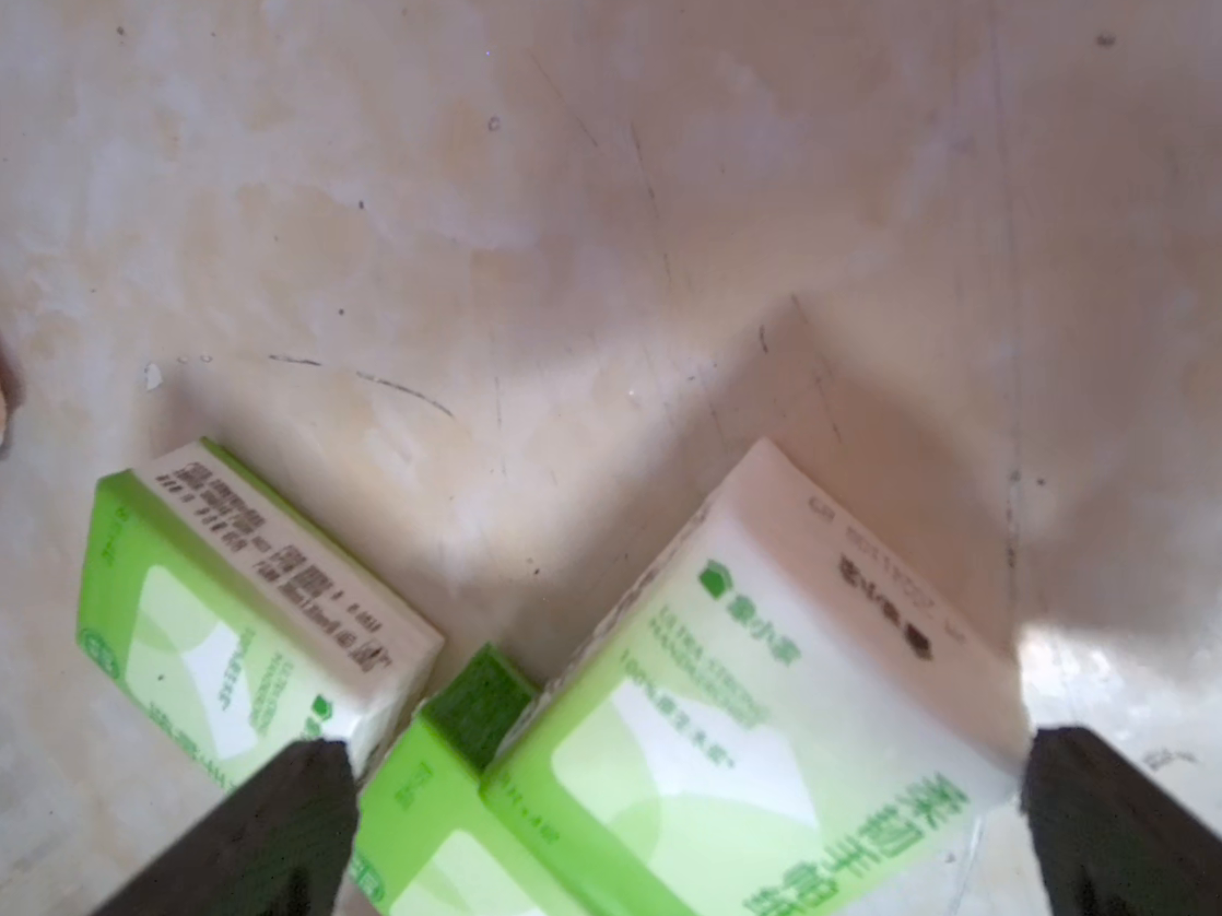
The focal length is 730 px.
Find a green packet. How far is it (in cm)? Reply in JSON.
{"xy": [254, 638], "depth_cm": 14.4}
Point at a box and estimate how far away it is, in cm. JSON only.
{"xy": [778, 729], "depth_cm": 10.1}
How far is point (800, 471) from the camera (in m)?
0.120
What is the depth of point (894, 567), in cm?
11.5
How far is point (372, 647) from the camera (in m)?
0.146
